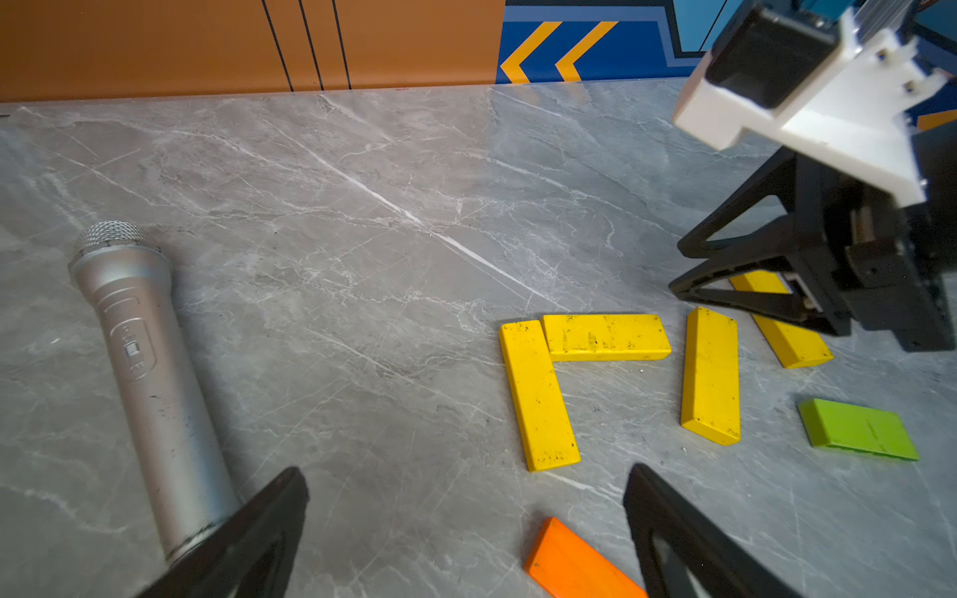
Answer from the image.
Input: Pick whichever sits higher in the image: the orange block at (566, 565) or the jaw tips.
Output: The jaw tips
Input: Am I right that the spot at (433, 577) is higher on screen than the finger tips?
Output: No
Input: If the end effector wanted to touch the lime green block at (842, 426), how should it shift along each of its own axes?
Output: Right 24.9 centimeters, down 8.7 centimeters and forward 9.9 centimeters
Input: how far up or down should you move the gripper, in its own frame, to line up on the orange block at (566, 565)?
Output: Down 10.8 centimeters
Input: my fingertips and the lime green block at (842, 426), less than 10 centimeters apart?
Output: No
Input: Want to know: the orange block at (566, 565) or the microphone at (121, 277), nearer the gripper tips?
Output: orange block
